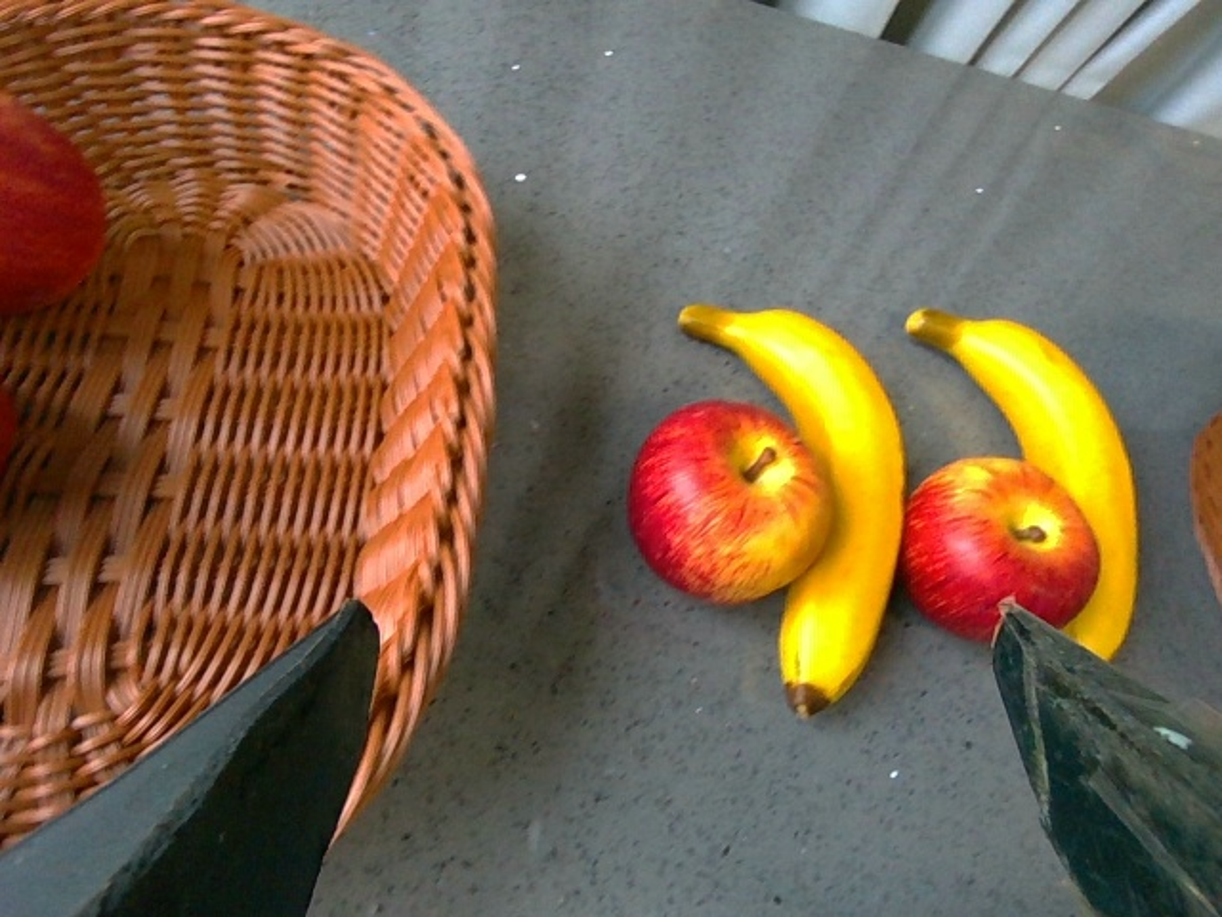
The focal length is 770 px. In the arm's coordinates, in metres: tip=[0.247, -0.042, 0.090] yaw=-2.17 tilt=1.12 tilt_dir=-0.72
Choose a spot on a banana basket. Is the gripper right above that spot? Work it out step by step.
Banana basket: at (256, 405)
Going straight down, the gripper lands at: (483, 829)
Gap right in the picture ≈ -0.100 m
Gap up in the picture ≈ 0.133 m
Picture right, in the arm's axes = (cos(yaw), sin(yaw)) = (cos(-2.17), sin(-2.17)) = (-0.564, -0.826)
Picture up, in the arm's axes = (-sin(yaw), cos(yaw)) = (0.826, -0.564)
Move = gap right · picture right + gap up · picture up = -0.100 · (-0.564, -0.826) + 0.133 · (0.826, -0.564) = (0.166, 0.008) m
New position = tip + move = (0.247, -0.042) + (0.166, 0.008) = (0.413, -0.034) m
Length of the move = √(0.166² + 0.008²) = 0.166 m
Lined up (within 0.02 m)? 0.166 ≥ 0.02, so no
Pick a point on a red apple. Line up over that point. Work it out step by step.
Red apple: at (732, 501)
Going straight down, the gripper lands at: (483, 829)
Gap right in the picture ≈ 0.062 m
Gap up in the picture ≈ 0.092 m
Picture right, in the arm's axes = (cos(yaw), sin(yaw)) = (cos(-2.17), sin(-2.17)) = (-0.564, -0.826)
Picture up, in the arm's axes = (-sin(yaw), cos(yaw)) = (0.826, -0.564)
Move = gap right · picture right + gap up · picture up = 0.062 · (-0.564, -0.826) + 0.092 · (0.826, -0.564) = (0.041, -0.103) m
New position = tip + move = (0.247, -0.042) + (0.041, -0.103) = (0.288, -0.145) m
Length of the move = √(0.041² + (-0.103)²) = 0.111 m
Already lined up (within 0.02 m)? 0.111 ≥ 0.02, so no
